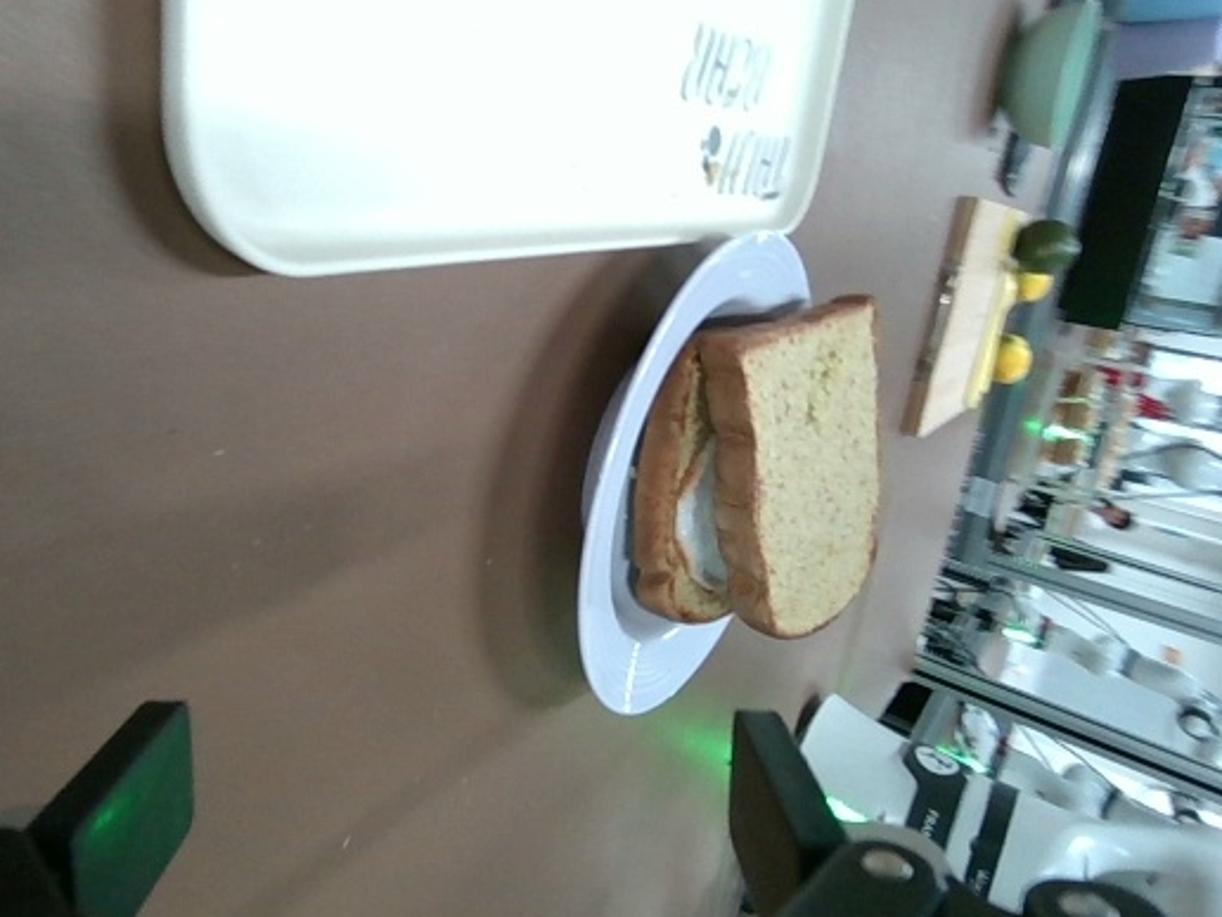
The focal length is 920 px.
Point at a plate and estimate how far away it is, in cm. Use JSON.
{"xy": [642, 657], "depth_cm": 41.4}
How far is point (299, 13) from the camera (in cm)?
20.6
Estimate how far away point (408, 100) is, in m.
0.240
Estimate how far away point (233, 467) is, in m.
0.227
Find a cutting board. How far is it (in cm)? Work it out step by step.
Pixel: (974, 297)
Edges: (941, 424), (996, 203)
Apparent size = √((996 − 941)² + (424 − 203)²) = 228 px
Real size ≈ 23.4 cm
Depth = focal length × real size / apparent size = 920 × 23.4 / 228 = 94.4 cm
